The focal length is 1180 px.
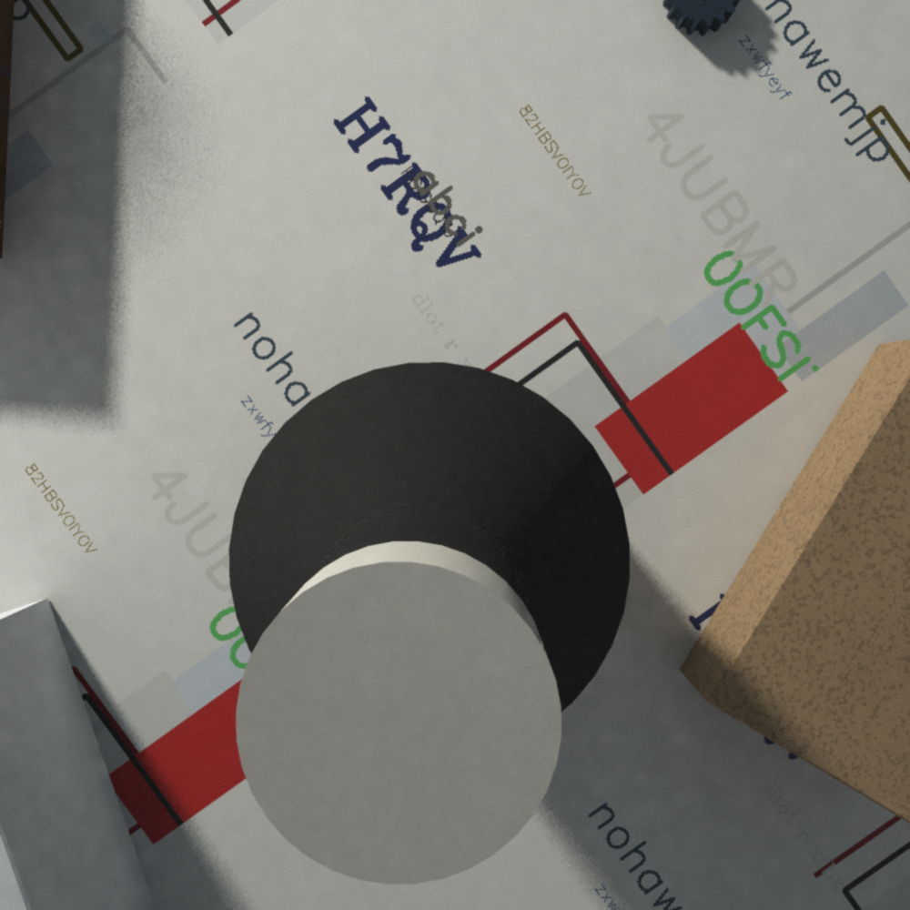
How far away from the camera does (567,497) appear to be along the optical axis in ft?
0.66

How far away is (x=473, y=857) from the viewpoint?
4.30 inches

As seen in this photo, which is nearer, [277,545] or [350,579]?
[350,579]

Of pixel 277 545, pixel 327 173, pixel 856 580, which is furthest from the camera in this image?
pixel 327 173

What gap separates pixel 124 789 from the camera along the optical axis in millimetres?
414

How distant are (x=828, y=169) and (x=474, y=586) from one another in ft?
1.12

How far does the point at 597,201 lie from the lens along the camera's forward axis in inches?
15.97

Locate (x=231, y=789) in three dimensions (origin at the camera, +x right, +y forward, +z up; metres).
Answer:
(-0.078, 0.414, -0.117)

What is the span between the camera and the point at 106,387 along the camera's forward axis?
16.09 inches

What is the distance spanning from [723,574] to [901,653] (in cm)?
6.7

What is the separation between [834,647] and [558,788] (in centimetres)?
11.1

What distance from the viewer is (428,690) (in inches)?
4.28

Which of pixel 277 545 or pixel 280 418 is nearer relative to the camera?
pixel 277 545

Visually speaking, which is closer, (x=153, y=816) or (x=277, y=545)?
(x=277, y=545)

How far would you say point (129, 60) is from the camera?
1.327ft

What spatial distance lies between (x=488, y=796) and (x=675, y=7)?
0.34 meters

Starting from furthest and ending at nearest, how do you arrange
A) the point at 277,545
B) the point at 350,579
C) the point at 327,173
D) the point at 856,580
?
the point at 327,173, the point at 856,580, the point at 277,545, the point at 350,579

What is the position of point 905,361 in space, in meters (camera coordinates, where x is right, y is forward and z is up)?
(0.141, 0.370, 0.029)

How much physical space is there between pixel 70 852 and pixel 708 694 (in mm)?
202

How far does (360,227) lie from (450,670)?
0.32 meters

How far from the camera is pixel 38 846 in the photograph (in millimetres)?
344

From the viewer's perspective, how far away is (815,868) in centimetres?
41.4

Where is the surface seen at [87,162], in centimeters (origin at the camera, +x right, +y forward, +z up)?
(-12.6, 40.6, 10.0)
